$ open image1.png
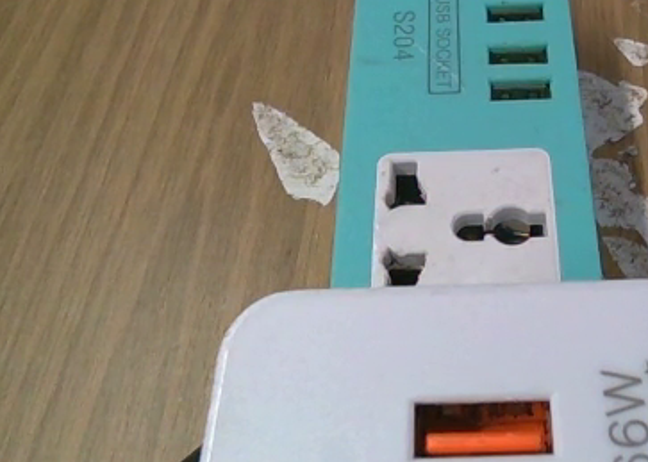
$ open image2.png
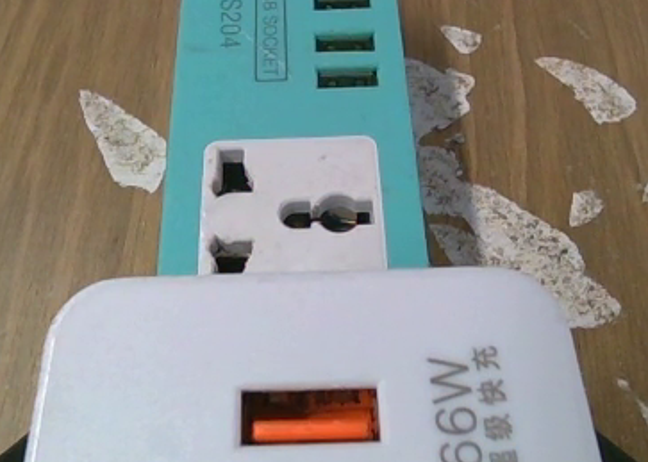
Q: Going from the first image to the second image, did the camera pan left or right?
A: right
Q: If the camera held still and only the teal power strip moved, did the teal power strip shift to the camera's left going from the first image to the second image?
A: yes
